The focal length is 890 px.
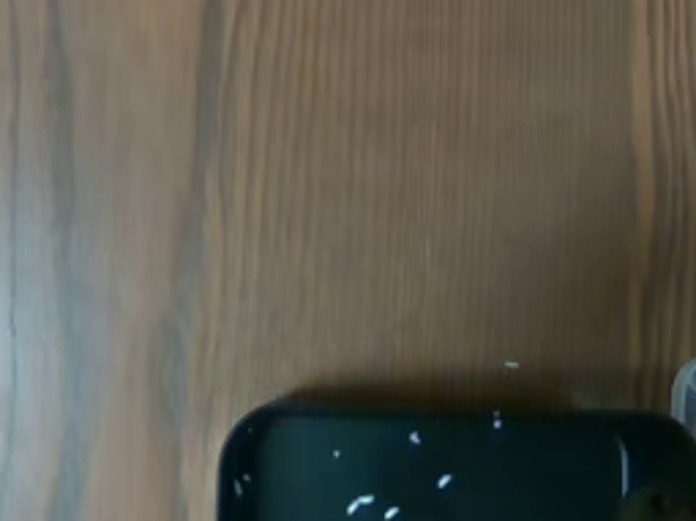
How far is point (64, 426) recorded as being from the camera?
0.345 metres

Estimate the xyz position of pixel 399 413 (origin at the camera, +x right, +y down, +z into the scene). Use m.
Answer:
(0.020, 0.063, 0.376)

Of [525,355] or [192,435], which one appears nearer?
[192,435]

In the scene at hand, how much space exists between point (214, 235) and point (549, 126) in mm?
157

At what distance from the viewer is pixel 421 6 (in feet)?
1.284

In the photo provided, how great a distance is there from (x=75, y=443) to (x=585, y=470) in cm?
21.3

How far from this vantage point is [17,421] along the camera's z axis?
34.0 centimetres

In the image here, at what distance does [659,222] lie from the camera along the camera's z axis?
41.2cm

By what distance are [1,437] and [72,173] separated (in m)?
0.109

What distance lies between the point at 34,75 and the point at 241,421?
0.543 ft

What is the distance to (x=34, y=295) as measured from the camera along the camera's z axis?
1.131 ft

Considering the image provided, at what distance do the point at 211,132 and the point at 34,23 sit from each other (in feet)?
0.283

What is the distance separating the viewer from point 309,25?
37.9 centimetres

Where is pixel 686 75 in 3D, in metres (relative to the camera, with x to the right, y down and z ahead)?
(0.152, -0.085, 0.420)

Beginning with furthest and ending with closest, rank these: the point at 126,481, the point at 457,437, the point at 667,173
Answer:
1. the point at 667,173
2. the point at 457,437
3. the point at 126,481

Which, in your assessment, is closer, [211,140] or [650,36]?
[211,140]

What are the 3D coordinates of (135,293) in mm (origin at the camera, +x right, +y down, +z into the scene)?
(-87, 13, 354)

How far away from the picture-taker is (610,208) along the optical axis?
1.335 feet

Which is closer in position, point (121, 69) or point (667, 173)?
point (121, 69)

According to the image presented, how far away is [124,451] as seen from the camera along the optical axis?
35.0cm

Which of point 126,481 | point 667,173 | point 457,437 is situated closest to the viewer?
point 126,481

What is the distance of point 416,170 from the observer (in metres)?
0.386

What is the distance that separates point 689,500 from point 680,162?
0.353m
